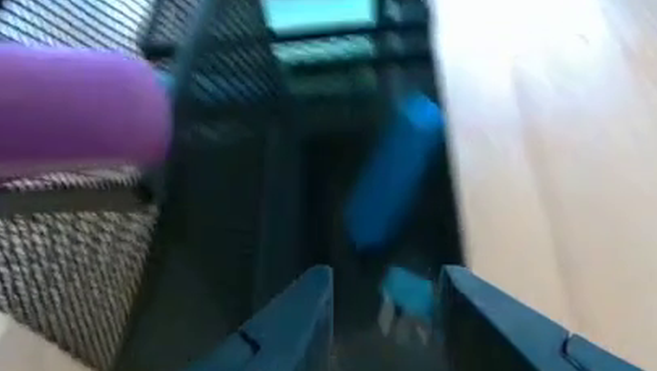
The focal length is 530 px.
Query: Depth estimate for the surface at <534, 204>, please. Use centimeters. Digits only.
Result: 18.0
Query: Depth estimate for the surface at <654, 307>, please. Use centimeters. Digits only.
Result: 15.2
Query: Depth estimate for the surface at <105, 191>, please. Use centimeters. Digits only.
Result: 7.7
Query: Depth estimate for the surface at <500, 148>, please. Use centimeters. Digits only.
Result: 19.8
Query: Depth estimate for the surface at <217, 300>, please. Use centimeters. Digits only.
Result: 12.8
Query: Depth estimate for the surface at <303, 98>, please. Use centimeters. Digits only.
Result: 19.2
